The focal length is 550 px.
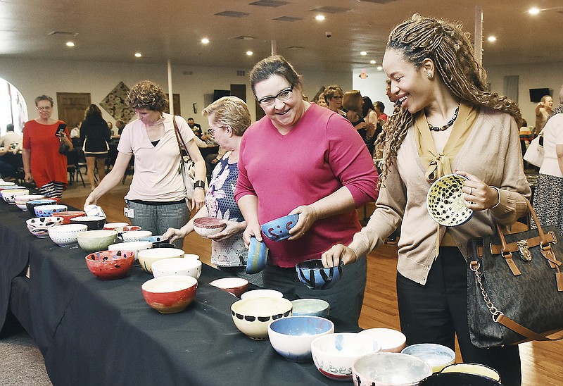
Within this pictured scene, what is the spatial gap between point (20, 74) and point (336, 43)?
27.2ft

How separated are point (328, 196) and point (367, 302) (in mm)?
2110

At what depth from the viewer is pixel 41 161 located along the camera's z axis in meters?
5.00

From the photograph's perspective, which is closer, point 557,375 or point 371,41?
point 557,375

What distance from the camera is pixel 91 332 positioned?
1.67 m

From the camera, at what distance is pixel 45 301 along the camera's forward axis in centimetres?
209

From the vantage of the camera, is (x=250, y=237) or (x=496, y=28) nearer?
(x=250, y=237)

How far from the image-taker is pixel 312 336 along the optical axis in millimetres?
1108

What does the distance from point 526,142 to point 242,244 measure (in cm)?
1038

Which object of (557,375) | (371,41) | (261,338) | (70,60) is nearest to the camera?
(261,338)

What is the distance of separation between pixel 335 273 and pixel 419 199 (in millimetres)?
318

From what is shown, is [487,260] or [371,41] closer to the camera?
[487,260]

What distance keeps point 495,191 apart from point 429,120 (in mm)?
321

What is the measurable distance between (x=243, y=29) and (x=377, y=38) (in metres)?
2.99

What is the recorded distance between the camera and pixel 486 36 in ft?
36.8

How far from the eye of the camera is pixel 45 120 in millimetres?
5039

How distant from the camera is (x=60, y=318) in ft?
6.34

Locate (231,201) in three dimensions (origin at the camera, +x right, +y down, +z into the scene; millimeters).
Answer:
(-212, 34, 2328)

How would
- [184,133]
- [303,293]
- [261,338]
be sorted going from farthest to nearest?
[184,133], [303,293], [261,338]

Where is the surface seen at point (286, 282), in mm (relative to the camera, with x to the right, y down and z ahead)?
(16, 309, 1913)

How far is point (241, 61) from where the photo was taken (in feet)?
51.6

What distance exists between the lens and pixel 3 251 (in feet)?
9.26

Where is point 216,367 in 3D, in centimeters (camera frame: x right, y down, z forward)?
(-14, 36, 115)
